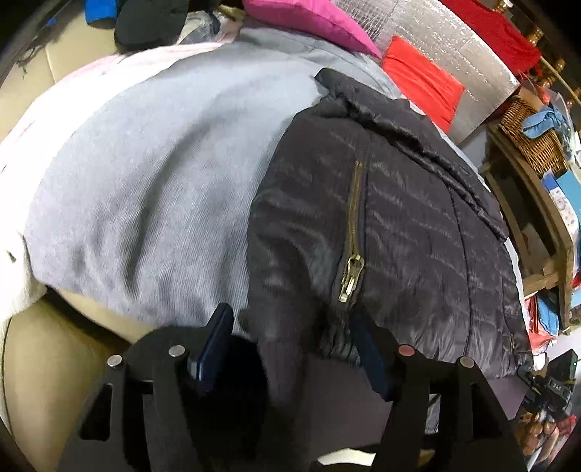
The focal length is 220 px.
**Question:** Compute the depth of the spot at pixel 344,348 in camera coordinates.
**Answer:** 11.7 centimetres

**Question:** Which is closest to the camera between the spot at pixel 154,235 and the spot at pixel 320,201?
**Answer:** the spot at pixel 154,235

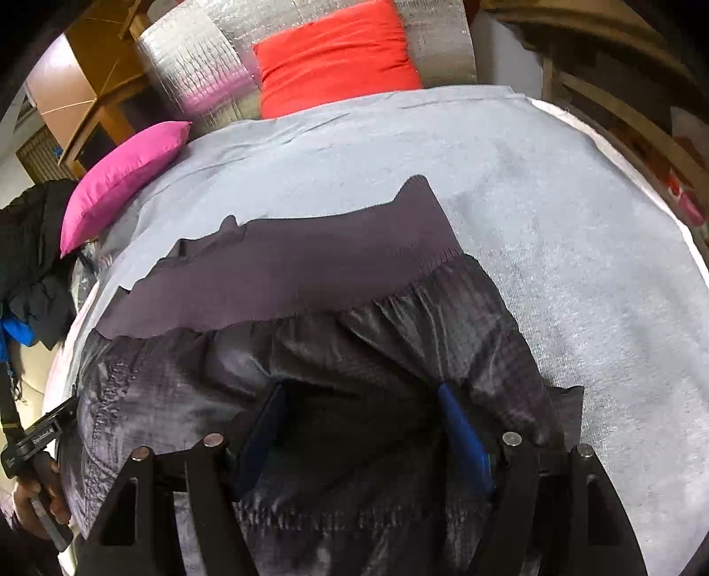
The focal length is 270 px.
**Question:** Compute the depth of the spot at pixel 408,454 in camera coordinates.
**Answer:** 9.7 centimetres

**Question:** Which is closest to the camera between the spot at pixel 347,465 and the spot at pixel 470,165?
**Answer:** the spot at pixel 347,465

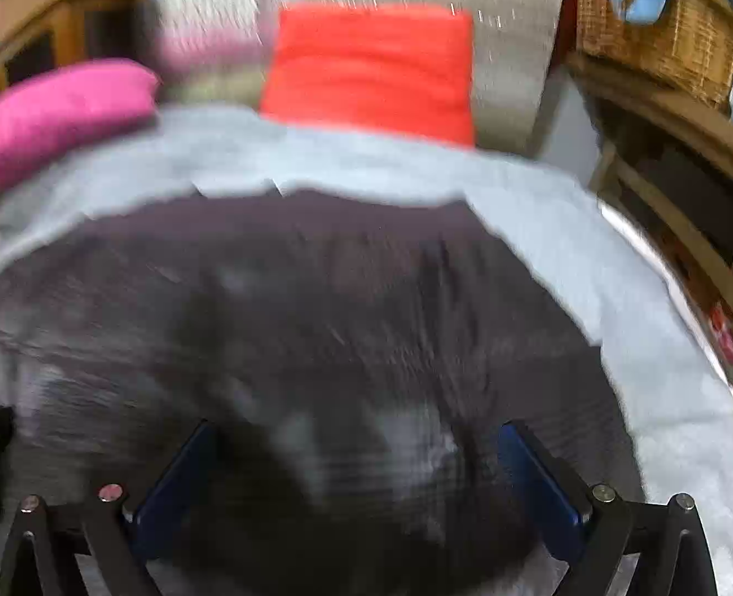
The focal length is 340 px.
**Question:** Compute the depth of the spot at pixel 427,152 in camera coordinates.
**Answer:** 44.1 centimetres

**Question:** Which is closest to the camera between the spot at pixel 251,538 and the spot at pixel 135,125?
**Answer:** the spot at pixel 251,538

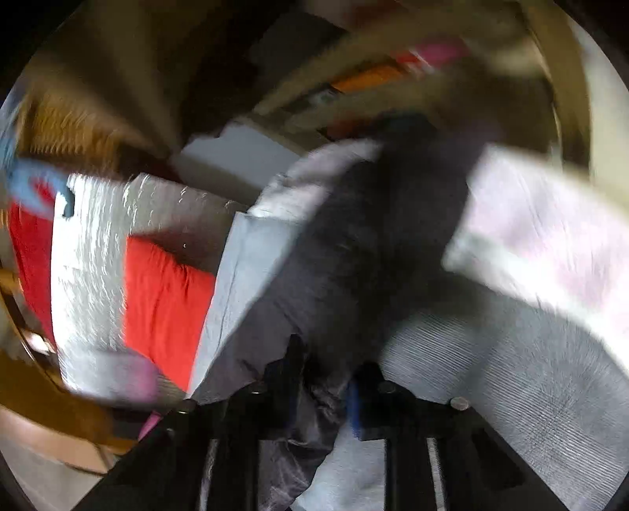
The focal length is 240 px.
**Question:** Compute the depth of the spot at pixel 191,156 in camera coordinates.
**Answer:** 57.1 centimetres

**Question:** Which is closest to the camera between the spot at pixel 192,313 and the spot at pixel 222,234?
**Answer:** the spot at pixel 192,313

